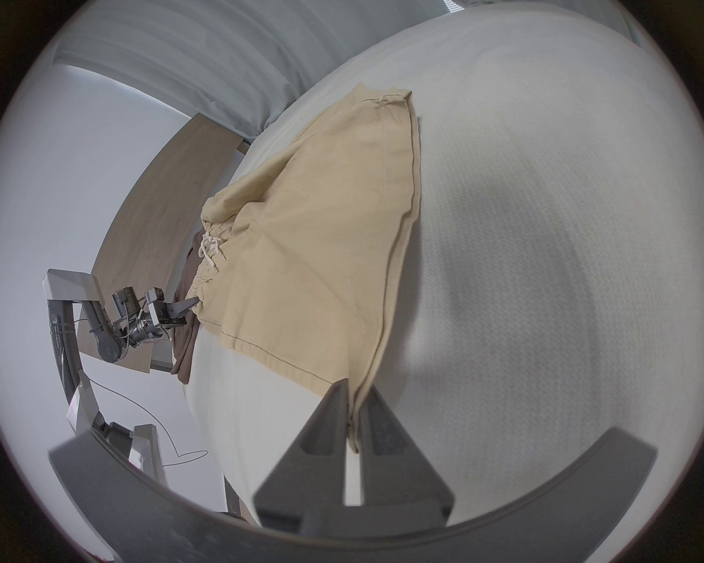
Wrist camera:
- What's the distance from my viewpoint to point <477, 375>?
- 61 mm
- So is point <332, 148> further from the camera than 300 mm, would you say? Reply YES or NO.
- NO
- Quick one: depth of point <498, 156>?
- 76 mm
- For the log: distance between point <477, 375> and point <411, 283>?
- 51 mm
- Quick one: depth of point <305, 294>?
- 134 mm
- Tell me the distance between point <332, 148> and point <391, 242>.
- 102 mm
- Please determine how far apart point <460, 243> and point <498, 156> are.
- 59 mm
